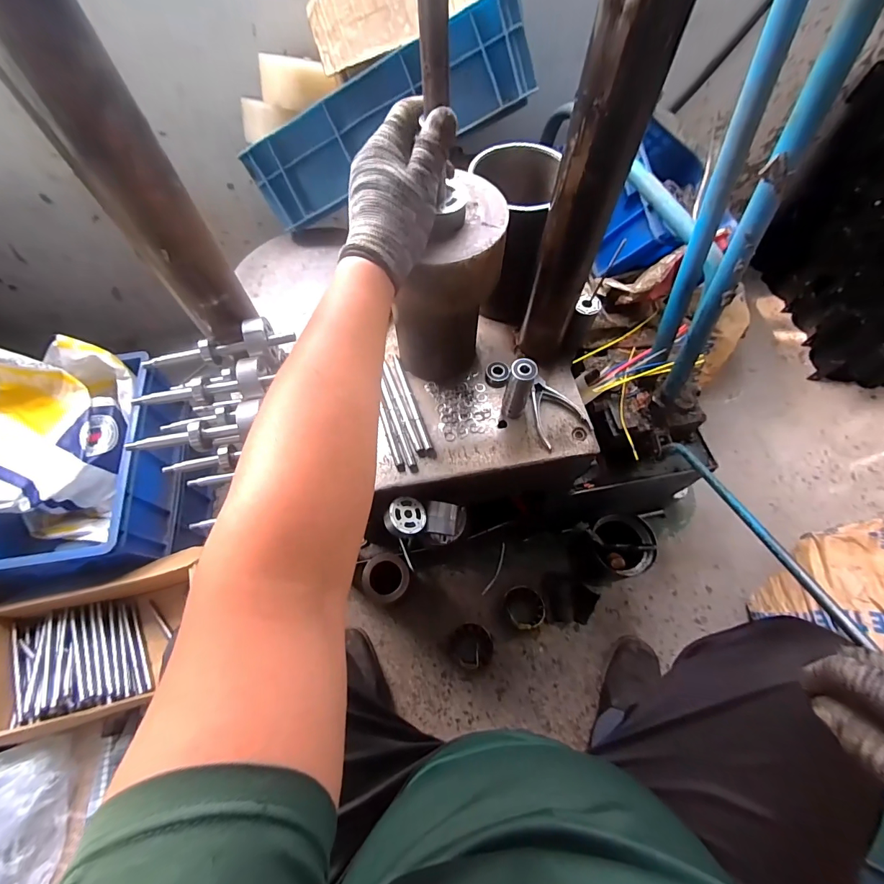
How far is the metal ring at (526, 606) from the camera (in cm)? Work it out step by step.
Opposite edges: (523, 585), (523, 631)
True size ≈ 9.5 cm
Size in the image = 631 − 585 = 46 px
Focal length ≈ 410 px
Depth = focal length × true size / size in the image = 410 × 9.5 / 46 = 84.7 cm
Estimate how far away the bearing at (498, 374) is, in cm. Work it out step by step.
Opposite edges: (497, 362), (497, 388)
True size ≈ 3.8 cm
Size in the image = 388 − 362 = 26 px
Depth = focal length × true size / size in the image = 410 × 3.8 / 26 = 59.9 cm
